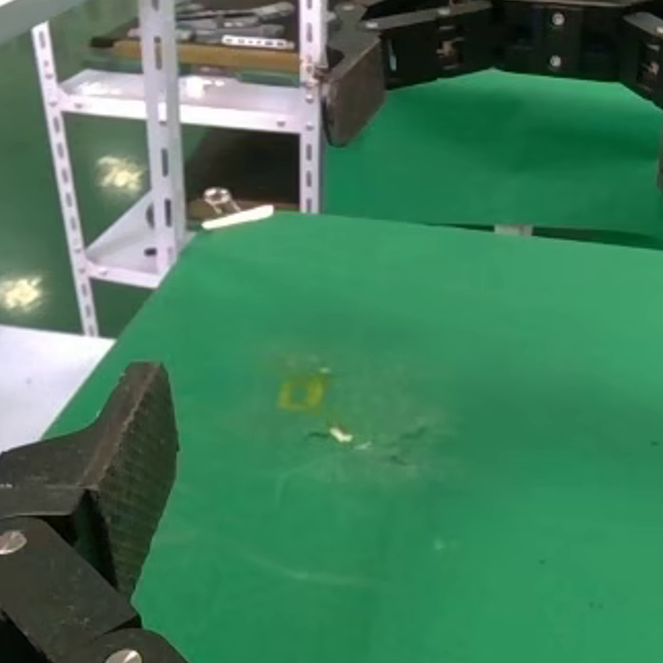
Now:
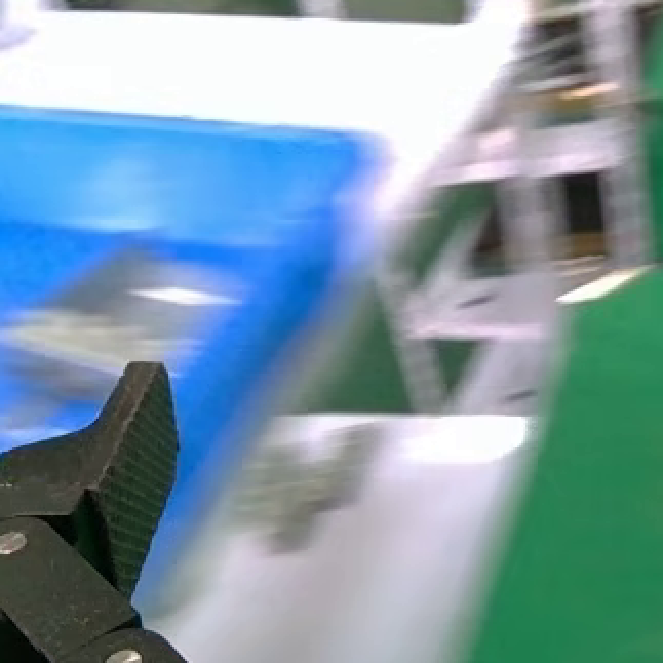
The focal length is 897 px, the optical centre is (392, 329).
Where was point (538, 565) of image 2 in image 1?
hidden
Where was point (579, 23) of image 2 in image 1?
out of view
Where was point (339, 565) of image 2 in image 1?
out of view
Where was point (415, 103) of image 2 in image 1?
out of view
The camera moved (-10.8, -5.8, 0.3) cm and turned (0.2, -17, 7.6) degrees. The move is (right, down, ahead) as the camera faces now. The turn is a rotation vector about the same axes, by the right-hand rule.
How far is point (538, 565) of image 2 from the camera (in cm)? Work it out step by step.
In image 1: hidden, so can't triangulate
Depth ~ 60.4 cm
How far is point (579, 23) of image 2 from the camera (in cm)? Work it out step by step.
In image 1: out of view, so can't triangulate
Depth ~ 169.6 cm
